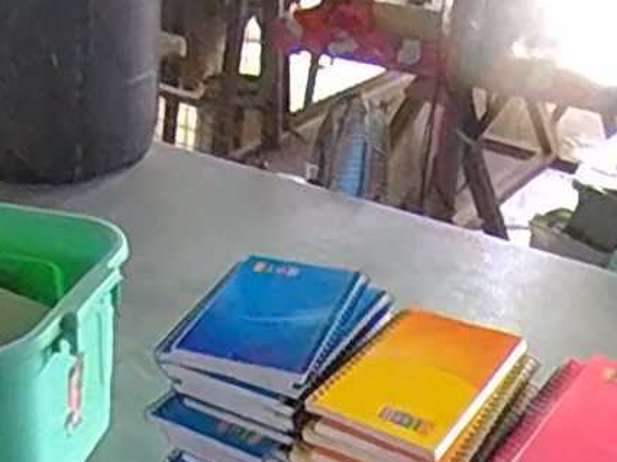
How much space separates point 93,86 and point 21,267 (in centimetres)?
60.6

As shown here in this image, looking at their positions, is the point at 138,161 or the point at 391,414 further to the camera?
the point at 138,161

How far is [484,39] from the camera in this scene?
2.365 meters

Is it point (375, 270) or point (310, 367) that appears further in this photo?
point (375, 270)

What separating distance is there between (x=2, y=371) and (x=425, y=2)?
231.0 centimetres

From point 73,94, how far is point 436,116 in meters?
1.214

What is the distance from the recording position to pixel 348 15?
2780 millimetres

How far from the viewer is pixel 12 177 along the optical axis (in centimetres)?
140.4

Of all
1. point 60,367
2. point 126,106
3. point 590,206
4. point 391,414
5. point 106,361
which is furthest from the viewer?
point 590,206

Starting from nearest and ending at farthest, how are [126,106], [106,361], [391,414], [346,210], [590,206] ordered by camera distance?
[391,414]
[106,361]
[346,210]
[126,106]
[590,206]

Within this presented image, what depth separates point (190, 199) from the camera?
1.456 meters

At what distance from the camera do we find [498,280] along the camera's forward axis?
4.014 feet

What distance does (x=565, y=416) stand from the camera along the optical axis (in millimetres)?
529

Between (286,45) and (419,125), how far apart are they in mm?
541

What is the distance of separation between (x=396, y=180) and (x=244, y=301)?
2240mm

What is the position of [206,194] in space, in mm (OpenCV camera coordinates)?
(-157, -55, 1455)

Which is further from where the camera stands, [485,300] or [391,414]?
[485,300]

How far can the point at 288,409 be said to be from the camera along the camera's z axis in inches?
21.41

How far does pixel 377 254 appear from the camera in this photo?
1267 millimetres

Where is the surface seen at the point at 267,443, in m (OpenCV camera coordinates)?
(-0.025, 0.128, 0.564)

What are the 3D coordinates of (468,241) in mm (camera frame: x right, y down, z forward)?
(215, 14, 1273)

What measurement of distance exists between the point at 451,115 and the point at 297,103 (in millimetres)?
696

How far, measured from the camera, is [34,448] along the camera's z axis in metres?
0.725
